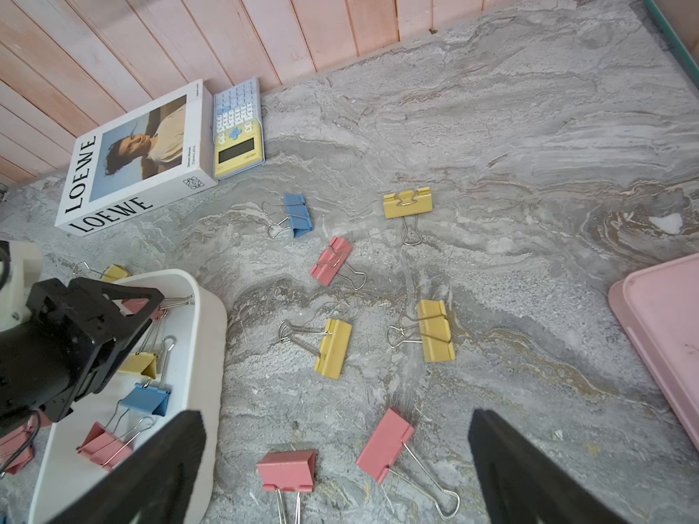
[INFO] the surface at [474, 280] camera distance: 11.4 inches
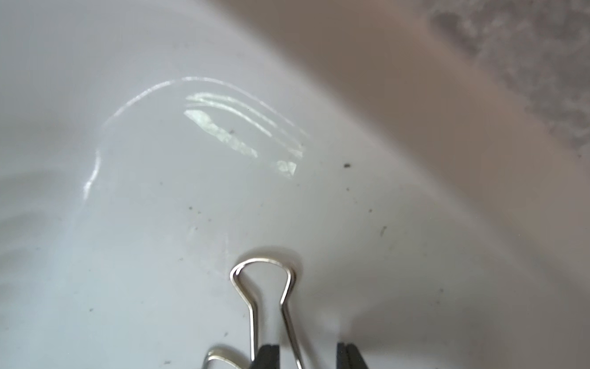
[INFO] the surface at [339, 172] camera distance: 3.2 inches
